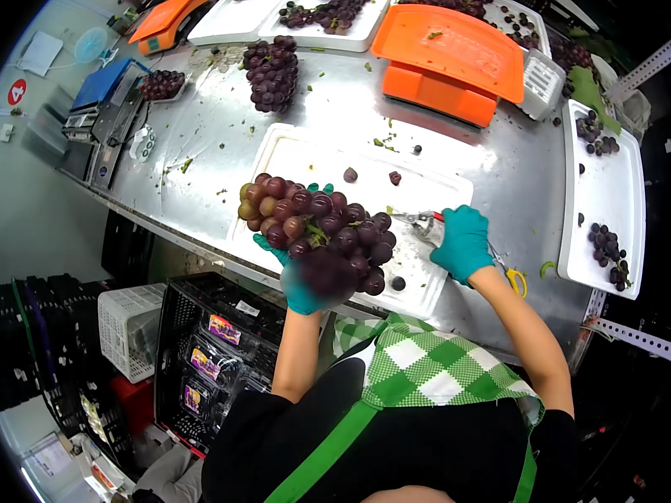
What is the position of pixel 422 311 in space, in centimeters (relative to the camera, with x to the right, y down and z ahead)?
(15.6, 10.9, 43.9)

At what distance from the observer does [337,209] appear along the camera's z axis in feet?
1.049

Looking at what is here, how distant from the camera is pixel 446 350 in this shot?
21.4 cm

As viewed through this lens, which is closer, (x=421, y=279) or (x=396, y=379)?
(x=396, y=379)

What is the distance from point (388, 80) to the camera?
42.8 cm

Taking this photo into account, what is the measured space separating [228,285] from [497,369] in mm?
721

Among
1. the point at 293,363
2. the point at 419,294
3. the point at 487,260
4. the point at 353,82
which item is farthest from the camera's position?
the point at 353,82

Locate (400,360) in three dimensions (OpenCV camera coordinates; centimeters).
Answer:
(5.7, 9.7, 21.0)

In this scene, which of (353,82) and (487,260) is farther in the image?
(353,82)

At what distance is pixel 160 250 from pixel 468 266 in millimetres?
2060

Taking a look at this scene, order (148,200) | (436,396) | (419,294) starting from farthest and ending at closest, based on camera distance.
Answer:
(148,200)
(419,294)
(436,396)

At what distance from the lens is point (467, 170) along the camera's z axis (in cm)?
47.5

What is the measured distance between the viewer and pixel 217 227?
21.78 inches

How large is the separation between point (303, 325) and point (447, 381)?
0.233 metres

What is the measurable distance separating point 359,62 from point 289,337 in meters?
0.619

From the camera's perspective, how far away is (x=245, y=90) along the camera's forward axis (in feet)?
1.796

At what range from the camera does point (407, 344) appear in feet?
0.741

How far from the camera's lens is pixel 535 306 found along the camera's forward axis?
0.444m

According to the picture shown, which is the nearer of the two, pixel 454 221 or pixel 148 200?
pixel 454 221

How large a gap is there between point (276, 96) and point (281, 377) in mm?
520

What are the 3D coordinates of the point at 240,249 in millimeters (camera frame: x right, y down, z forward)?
(-210, -6, 543)

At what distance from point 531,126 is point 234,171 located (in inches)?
28.97

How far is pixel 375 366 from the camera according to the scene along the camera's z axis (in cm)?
20.5
